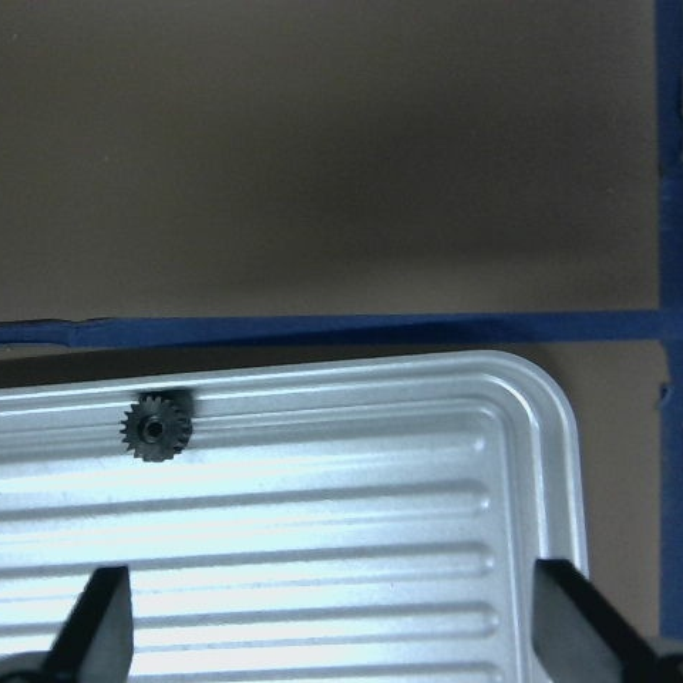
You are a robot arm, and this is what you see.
the small black toothed bearing gear span across ... 2.2 centimetres
the small black toothed bearing gear distance from viewpoint ... 21.9 centimetres
